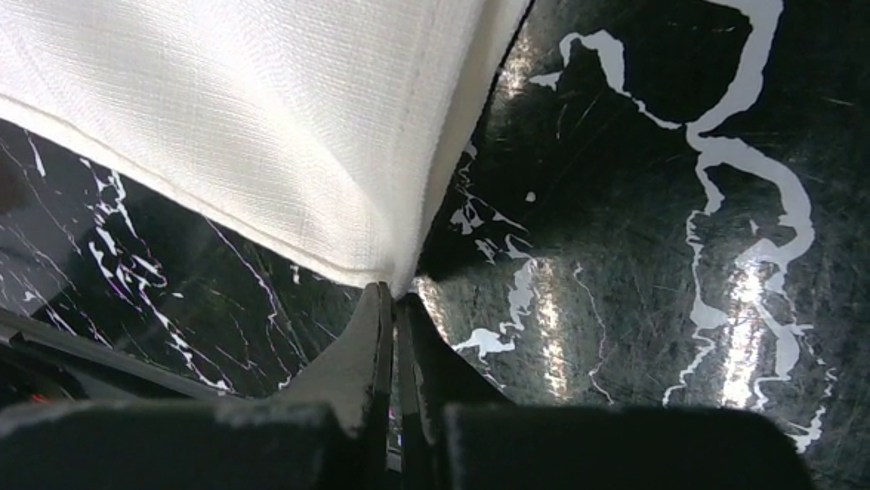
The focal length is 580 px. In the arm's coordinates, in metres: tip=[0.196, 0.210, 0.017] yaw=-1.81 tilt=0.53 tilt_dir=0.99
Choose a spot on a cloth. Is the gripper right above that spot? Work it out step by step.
Cloth: at (272, 43)
Where the gripper would land: (412, 281)
Error right in the picture: about -0.027 m
Error up in the picture: about 0.064 m
Picture right, in the arm's axes = (cos(yaw), sin(yaw)) = (cos(-1.81), sin(-1.81)) = (-0.237, -0.972)
Picture up, in the arm's axes = (-sin(yaw), cos(yaw)) = (0.972, -0.237)
Move = error right * picture right + error up * picture up = -0.027 * (-0.237, -0.972) + 0.064 * (0.972, -0.237) = (0.069, 0.011) m
Target = tip + move = (0.196, 0.210) + (0.069, 0.011) = (0.265, 0.221) m
Distance to move = sqrt(0.069^2 + 0.011^2) = 0.070 m
Lined up (within 0.02 m)? 0.070 >= 0.02, so no
